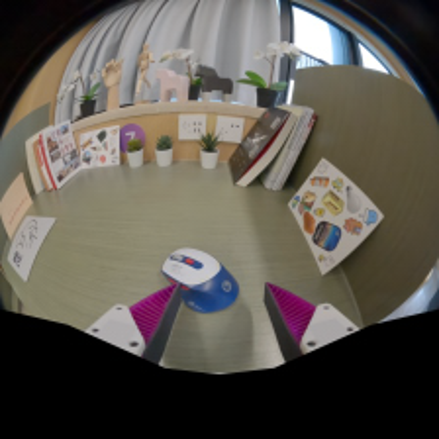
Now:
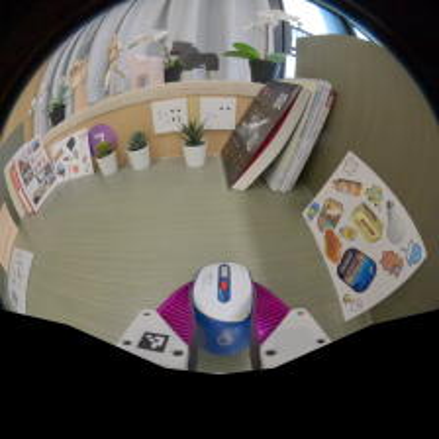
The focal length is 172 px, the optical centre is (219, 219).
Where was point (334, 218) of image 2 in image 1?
[309, 203]
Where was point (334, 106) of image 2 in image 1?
[315, 126]
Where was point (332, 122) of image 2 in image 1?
[313, 138]
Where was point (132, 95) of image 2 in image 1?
[163, 105]
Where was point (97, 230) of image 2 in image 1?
[129, 202]
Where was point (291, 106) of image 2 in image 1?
[281, 127]
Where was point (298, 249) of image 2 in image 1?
[283, 225]
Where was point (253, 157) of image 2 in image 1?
[253, 162]
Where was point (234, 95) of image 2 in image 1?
[242, 116]
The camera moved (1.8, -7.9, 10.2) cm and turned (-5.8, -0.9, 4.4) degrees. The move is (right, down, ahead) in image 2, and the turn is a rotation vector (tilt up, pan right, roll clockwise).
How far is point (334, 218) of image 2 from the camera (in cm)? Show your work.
Match in image 1: (309, 203)
Lens distortion: too large to triangulate
Depth by eye ≈ 22.0 cm
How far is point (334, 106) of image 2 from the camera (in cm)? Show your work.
Match in image 1: (315, 126)
Lens distortion: too large to triangulate
Depth by eye ≈ 20.0 cm
